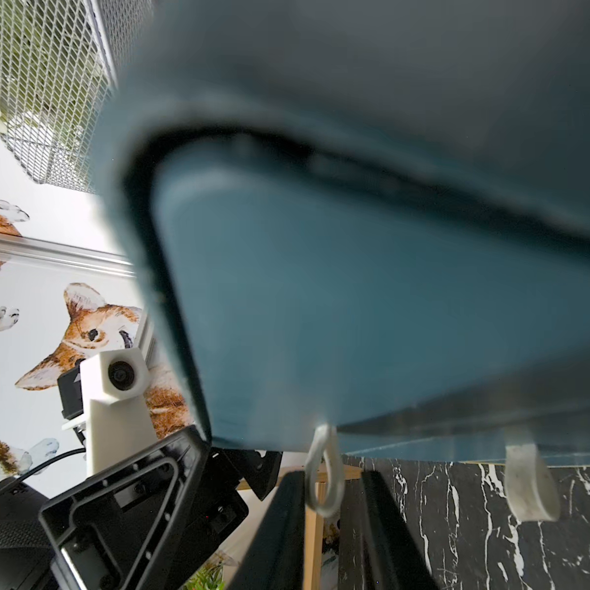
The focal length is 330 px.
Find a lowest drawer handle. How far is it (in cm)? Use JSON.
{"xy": [332, 509], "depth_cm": 7.6}
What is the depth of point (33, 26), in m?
0.213
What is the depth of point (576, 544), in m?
0.205
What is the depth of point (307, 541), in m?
0.069
